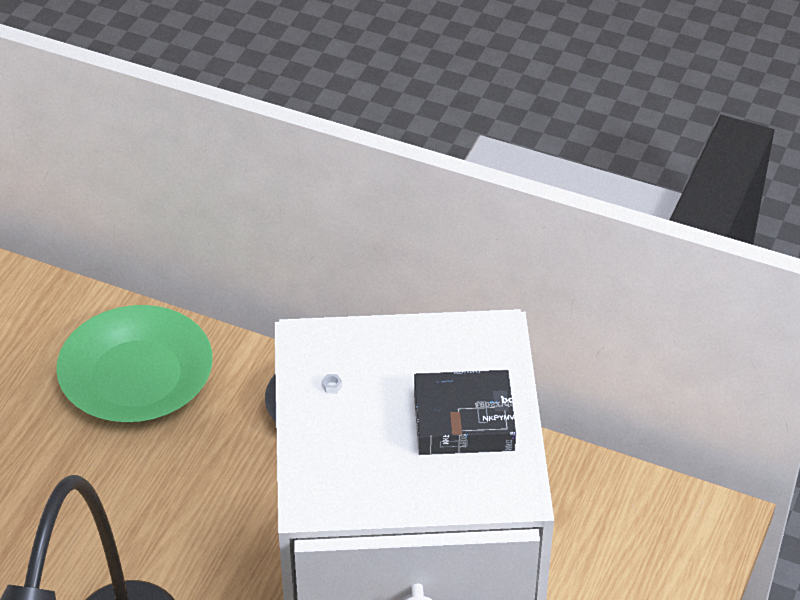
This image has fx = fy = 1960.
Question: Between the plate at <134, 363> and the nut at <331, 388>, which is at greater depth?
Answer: Farther: the plate

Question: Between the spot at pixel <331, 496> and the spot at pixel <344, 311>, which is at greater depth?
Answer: Farther: the spot at pixel <344, 311>

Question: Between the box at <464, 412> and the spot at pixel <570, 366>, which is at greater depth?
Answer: Farther: the spot at pixel <570, 366>

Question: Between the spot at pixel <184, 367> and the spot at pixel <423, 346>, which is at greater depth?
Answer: Farther: the spot at pixel <184, 367>

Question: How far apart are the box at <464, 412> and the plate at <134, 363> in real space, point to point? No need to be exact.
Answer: Roughly 0.7 metres.

